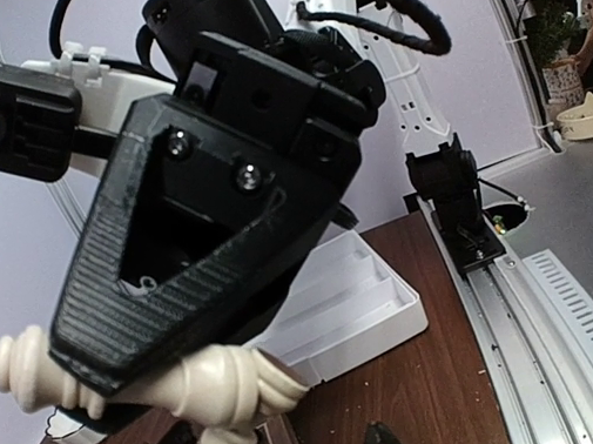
* **the white tray at pixel (x=350, y=309) horizontal offset from tool tip:** 9 centimetres right
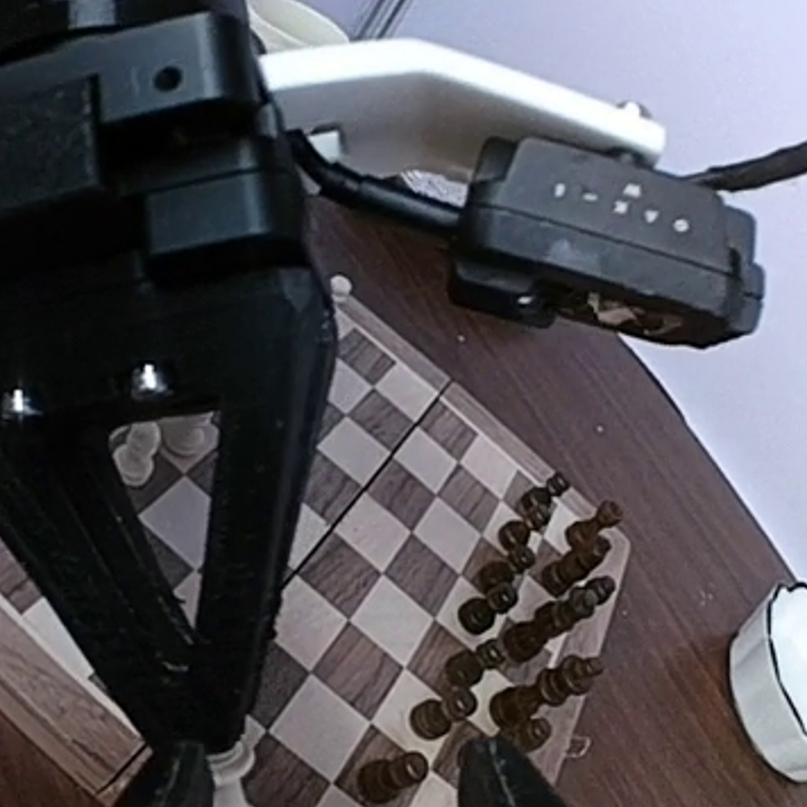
* **the board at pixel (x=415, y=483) horizontal offset from tool tip:** 4 centimetres right
